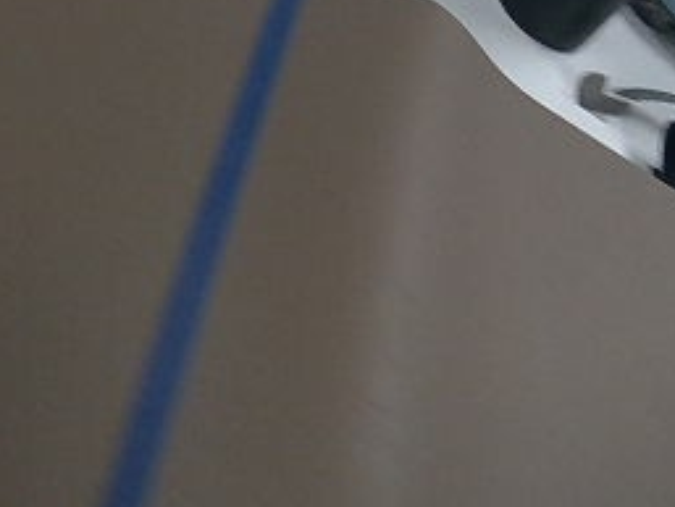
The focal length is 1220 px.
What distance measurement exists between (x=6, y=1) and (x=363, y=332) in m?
0.137

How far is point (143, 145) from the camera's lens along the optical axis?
0.346 meters

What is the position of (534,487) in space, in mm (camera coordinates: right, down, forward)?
(58, 68, 357)

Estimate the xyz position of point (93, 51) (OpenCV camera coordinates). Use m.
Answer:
(-0.070, -0.058, 0.355)

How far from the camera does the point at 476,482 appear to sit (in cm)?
34.6

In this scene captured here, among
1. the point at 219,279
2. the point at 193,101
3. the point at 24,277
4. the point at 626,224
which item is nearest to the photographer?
the point at 24,277

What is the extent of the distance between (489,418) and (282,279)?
75mm

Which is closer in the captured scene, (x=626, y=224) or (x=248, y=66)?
(x=248, y=66)

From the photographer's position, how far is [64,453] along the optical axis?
286 millimetres

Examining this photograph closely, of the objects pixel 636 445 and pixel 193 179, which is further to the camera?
pixel 636 445

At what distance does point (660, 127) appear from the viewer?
0.676 meters

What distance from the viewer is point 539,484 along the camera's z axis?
0.358 meters

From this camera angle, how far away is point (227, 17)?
39.3 centimetres

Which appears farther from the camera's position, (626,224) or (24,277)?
(626,224)

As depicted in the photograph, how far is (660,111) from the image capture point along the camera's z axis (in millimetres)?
688

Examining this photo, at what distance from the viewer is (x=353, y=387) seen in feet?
1.117

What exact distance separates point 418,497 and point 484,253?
0.322ft

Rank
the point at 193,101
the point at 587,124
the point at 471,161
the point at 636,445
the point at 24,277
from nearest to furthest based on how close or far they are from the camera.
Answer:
the point at 24,277, the point at 193,101, the point at 636,445, the point at 471,161, the point at 587,124

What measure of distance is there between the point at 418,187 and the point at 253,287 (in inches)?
3.24

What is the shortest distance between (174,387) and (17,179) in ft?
0.219

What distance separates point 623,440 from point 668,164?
0.281m

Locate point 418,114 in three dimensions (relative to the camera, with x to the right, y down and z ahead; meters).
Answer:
(0.028, -0.048, 0.417)

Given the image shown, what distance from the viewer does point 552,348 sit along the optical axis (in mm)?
394
